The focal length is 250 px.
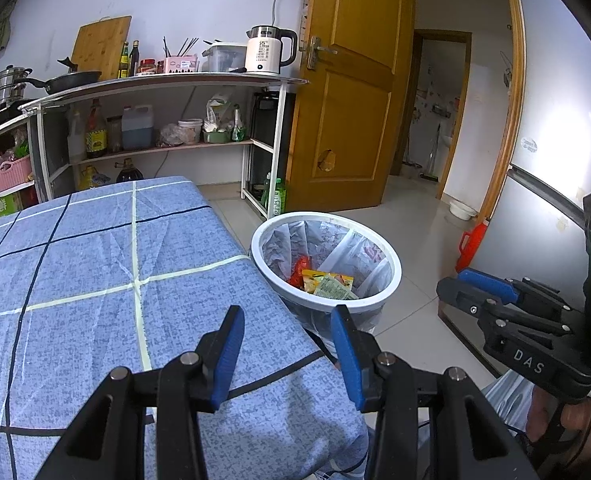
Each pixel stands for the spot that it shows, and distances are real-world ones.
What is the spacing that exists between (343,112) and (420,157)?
8.173ft

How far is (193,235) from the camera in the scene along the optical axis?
0.327m

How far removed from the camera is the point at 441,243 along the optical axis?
1388 millimetres

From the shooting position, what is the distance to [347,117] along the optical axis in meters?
1.195

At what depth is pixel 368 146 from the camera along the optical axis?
138.4cm

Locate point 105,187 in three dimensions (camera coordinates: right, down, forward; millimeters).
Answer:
(-428, -123, 425)

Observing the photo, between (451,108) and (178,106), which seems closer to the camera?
(178,106)

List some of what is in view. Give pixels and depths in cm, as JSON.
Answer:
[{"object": "blue checked tablecloth", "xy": [90, 276], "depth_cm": 21.7}]

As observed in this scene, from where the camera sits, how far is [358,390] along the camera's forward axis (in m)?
0.066

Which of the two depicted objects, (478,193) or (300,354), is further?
(478,193)

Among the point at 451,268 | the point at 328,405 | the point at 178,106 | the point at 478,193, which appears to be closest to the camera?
the point at 328,405

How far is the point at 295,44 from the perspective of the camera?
767 millimetres

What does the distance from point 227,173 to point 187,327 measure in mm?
1337

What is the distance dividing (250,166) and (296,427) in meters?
1.377

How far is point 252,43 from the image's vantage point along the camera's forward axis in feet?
2.421

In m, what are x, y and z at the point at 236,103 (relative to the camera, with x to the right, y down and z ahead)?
(-0.306, -0.730, 1.138)

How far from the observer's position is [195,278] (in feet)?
0.832

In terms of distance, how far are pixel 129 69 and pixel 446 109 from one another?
12.741ft
